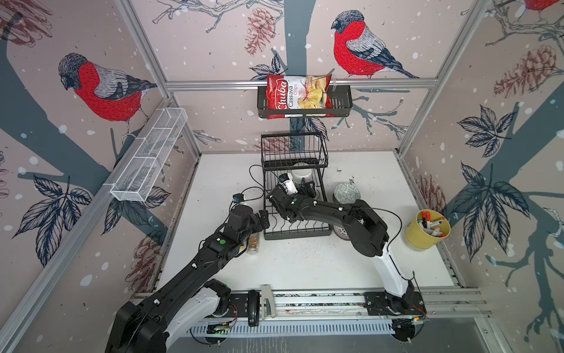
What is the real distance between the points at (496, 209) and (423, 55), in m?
0.639
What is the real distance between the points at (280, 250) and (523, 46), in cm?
100.8
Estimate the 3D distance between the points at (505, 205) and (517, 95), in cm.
33.2
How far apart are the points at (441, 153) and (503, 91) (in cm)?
32.6
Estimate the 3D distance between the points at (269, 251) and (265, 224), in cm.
18.9
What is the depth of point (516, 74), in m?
0.620
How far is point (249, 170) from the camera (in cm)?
75.8
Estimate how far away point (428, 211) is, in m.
0.819
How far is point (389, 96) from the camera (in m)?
1.023
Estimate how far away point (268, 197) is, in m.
0.766
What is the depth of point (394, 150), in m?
1.263
